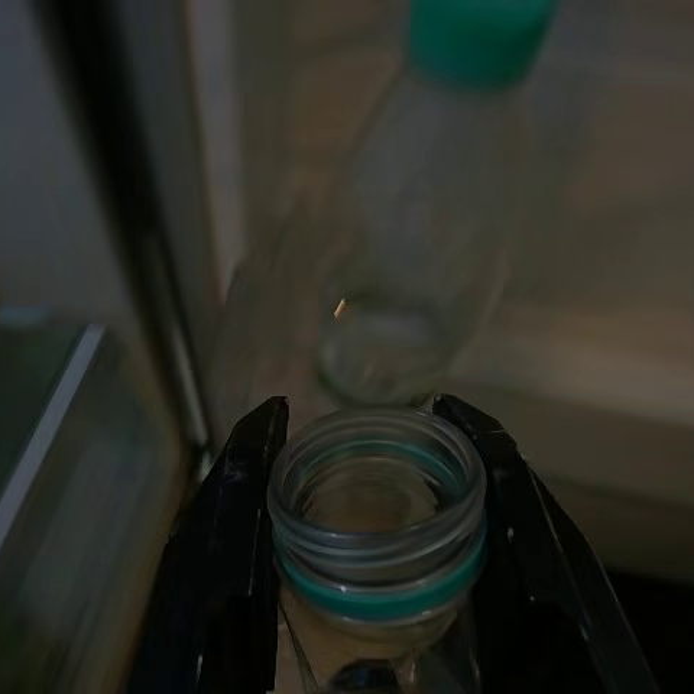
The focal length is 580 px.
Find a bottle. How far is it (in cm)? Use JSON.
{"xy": [399, 577], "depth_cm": 6.9}
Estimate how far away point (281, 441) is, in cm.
9.0
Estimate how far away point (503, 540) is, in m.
0.070
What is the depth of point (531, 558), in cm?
6.7
